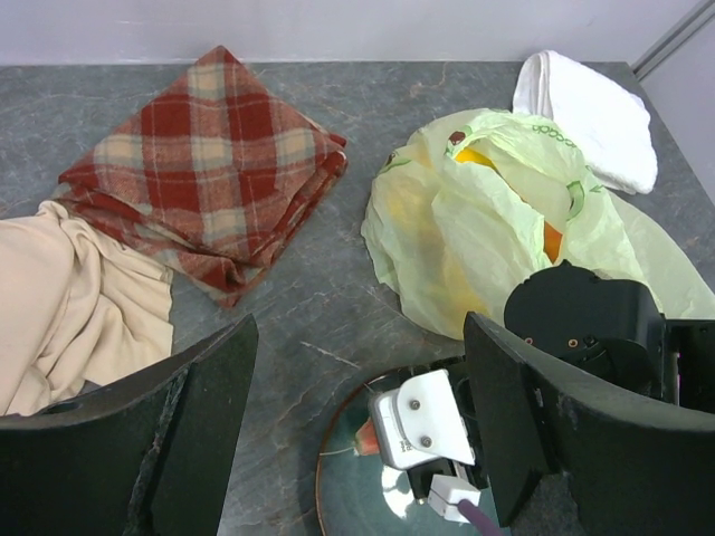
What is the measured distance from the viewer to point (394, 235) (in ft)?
1.524

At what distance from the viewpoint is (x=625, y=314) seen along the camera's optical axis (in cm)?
20.0

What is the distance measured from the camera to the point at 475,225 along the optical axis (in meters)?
0.361

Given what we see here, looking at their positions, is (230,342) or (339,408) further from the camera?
(339,408)

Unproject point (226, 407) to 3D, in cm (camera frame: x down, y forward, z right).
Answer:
(3.7, 11.7, -3.7)

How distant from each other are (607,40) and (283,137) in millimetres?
637

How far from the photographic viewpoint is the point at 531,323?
0.229 meters

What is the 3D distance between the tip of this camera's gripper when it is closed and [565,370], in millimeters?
69

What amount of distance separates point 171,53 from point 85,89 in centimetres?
10.7

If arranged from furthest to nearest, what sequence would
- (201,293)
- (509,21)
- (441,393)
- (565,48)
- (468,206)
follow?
(565,48) → (509,21) → (201,293) → (468,206) → (441,393)

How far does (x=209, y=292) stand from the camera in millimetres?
426

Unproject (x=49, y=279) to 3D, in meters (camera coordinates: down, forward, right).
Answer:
(0.009, 0.370, -0.269)

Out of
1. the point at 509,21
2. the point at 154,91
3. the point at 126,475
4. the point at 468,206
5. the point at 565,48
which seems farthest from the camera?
the point at 565,48

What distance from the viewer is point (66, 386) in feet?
1.119

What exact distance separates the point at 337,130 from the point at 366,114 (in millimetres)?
53

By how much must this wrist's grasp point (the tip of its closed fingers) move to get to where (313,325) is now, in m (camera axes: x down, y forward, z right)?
(0.040, 0.310, -0.051)

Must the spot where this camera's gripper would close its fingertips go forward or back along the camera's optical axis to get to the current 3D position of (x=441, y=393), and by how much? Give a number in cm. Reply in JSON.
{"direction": "forward", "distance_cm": 8.9}

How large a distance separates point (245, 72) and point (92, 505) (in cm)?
51.2

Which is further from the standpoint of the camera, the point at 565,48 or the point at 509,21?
the point at 565,48

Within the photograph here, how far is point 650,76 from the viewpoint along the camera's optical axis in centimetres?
84.1

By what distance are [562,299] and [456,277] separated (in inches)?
7.64

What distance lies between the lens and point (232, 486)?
1.258 feet

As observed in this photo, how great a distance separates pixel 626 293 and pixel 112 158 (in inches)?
17.83

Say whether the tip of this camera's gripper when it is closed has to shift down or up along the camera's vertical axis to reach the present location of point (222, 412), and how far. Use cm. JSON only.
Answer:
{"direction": "down", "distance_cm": 1.9}

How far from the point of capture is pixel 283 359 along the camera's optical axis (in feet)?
1.434

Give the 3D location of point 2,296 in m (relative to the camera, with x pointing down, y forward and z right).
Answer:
(0.021, 0.344, -0.287)

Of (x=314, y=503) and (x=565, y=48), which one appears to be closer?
(x=314, y=503)
